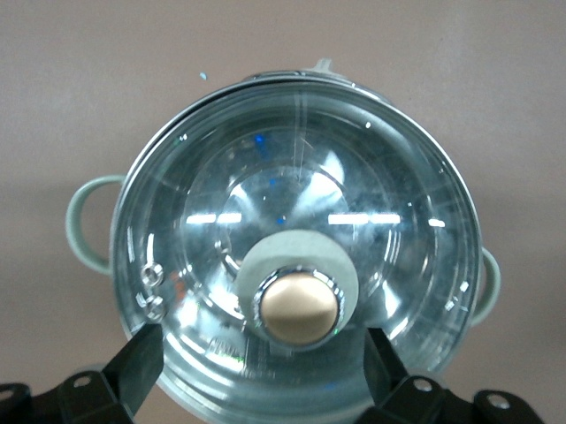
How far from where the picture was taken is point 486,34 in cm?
33.0

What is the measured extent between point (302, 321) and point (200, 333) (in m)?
0.108

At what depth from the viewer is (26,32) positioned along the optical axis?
12.49 inches

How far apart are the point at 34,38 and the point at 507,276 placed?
0.534 meters

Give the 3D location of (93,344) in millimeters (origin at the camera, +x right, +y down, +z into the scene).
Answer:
(-211, 142, 372)

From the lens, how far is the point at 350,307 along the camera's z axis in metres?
0.197

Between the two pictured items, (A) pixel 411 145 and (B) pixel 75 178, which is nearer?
(A) pixel 411 145

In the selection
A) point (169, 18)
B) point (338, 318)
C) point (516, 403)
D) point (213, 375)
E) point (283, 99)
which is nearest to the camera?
point (516, 403)

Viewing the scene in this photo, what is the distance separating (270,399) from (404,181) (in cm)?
18.4

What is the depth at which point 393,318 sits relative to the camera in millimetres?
252

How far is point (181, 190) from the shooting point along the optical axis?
23.8 centimetres

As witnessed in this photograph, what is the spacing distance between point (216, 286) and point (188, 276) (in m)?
0.022

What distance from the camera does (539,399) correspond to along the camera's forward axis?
40.0 centimetres

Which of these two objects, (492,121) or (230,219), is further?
(492,121)

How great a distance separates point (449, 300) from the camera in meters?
0.234

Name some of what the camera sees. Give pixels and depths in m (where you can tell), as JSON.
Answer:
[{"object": "glass lid", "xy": [297, 222]}, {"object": "copper-coloured knob", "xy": [299, 305], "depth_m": 0.172}]

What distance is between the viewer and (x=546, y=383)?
39.7 cm

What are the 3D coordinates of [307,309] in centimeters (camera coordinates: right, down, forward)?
(1.1, 4.7, 17.2)
